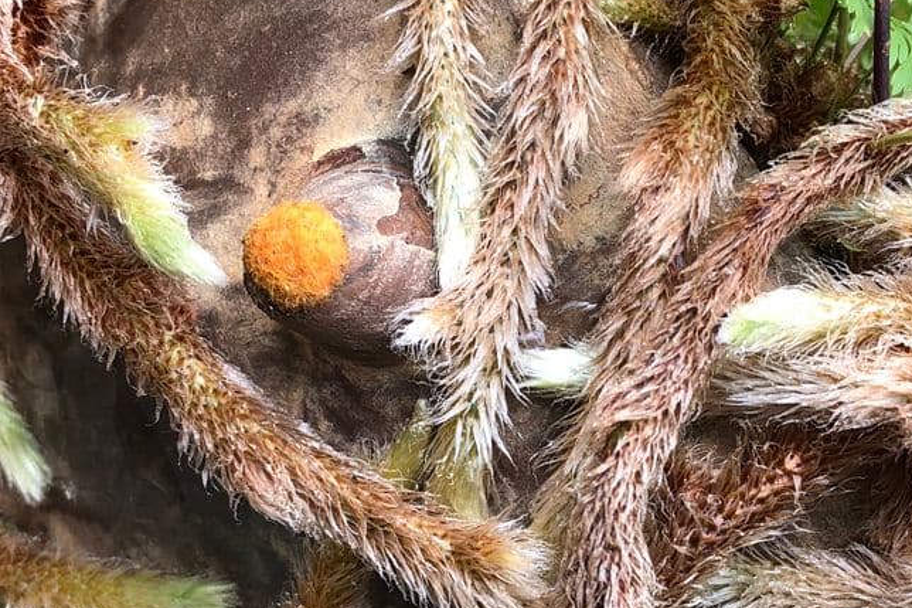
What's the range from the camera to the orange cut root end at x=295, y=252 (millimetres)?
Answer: 275 mm.
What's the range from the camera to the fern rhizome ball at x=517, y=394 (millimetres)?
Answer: 291 mm.
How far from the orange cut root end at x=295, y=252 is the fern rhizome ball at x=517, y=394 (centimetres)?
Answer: The distance is about 3.8 cm.
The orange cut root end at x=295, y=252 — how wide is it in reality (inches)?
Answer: 0.5 in or so.
